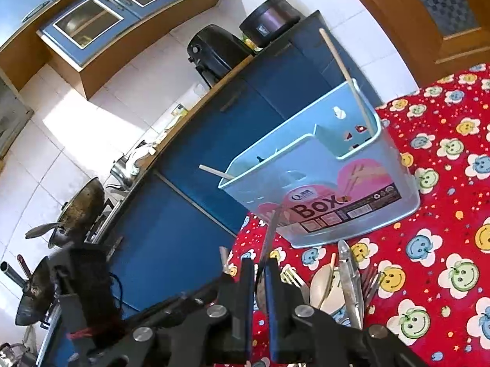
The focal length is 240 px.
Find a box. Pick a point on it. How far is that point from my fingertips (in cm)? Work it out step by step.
Where the fingertips would meet: pixel (258, 270), depth ≈ 12.9 cm
Box: pixel (334, 183), depth ≈ 22.0 cm
Forward = object depth − fingertip depth = 22.0 − 12.9 = 9.1 cm
Right of the fingertips ≈ 7.3 cm
Down from the fingertips ≈ -5.6 cm
Straight-line distance = √(forward² + right² + down²) = √(9.1² + 7.3² + (-5.6)²) = 12.9 cm
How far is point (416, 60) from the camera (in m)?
0.93
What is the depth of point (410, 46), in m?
0.88
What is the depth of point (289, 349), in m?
0.07
